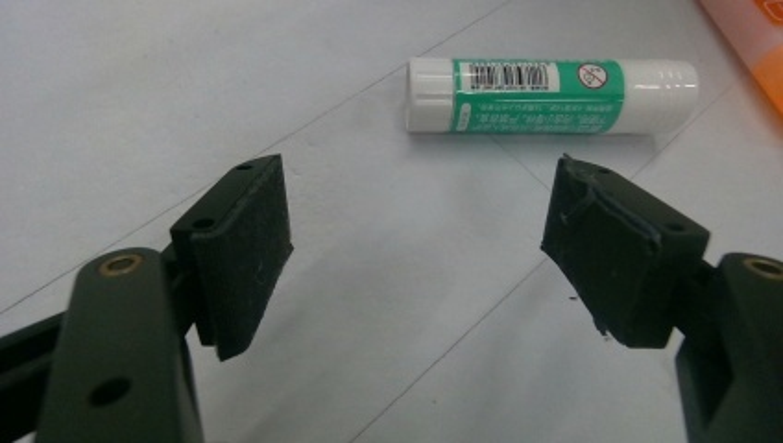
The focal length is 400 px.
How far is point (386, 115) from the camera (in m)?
0.15
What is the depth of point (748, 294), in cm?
6.2
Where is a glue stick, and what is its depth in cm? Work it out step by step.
Location: (501, 96)
Edges: (409, 95), (697, 95)
Size in pixels = 697 - 409 = 288 px
True size ≈ 9.6 cm
Distance from the camera = focal length × true size / size in pixels = 400 × 9.6 / 288 = 13.3 cm
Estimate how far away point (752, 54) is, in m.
0.16
